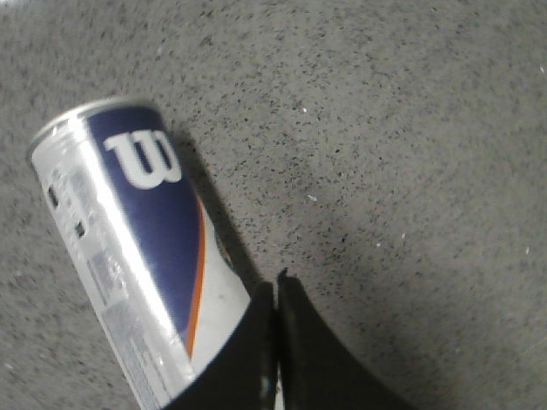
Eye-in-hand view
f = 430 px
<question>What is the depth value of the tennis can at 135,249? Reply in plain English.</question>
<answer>The tennis can at 135,249 appears at a camera distance of 0.189 m.</answer>
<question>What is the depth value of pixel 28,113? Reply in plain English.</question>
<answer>Pixel 28,113 appears at a camera distance of 0.280 m.</answer>
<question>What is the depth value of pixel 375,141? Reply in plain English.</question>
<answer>Pixel 375,141 appears at a camera distance of 0.292 m.</answer>
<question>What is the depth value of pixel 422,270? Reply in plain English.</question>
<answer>Pixel 422,270 appears at a camera distance of 0.281 m.</answer>
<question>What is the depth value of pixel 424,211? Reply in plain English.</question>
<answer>Pixel 424,211 appears at a camera distance of 0.287 m.</answer>
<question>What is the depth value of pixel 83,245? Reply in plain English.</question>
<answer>Pixel 83,245 appears at a camera distance of 0.196 m.</answer>
